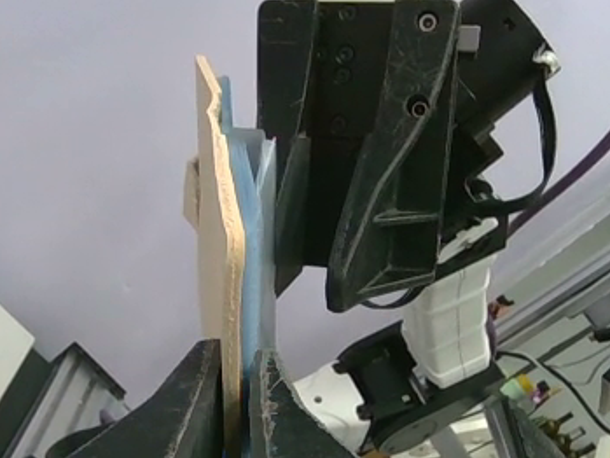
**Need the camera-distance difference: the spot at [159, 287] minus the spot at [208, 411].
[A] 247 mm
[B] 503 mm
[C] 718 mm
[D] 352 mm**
C

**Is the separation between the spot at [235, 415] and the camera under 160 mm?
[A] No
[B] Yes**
B

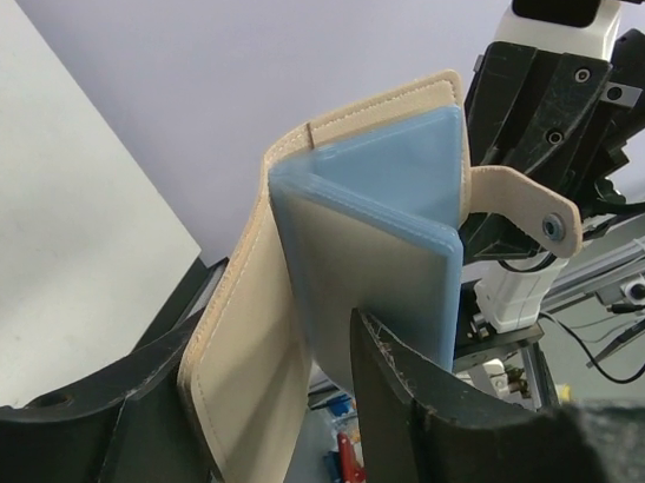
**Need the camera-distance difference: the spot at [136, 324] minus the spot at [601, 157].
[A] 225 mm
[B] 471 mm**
A

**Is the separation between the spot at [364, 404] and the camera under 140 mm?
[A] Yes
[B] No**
A

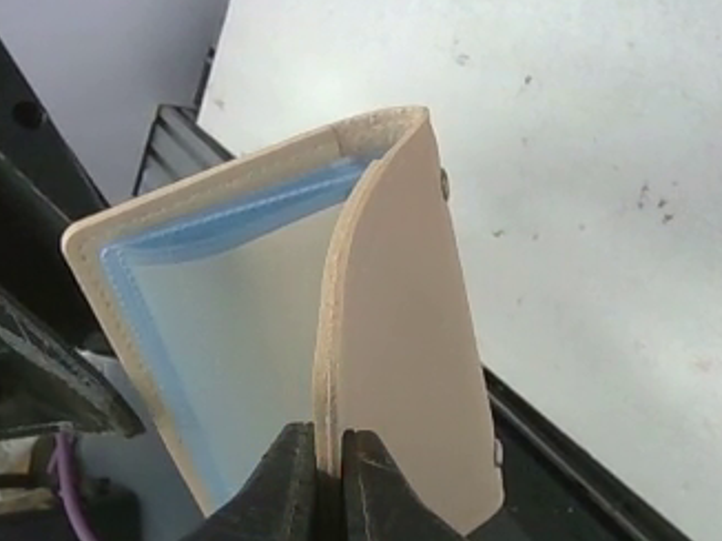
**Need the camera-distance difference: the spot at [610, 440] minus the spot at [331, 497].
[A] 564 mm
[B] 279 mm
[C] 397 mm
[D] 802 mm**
B

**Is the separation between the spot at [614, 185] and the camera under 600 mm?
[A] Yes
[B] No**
A

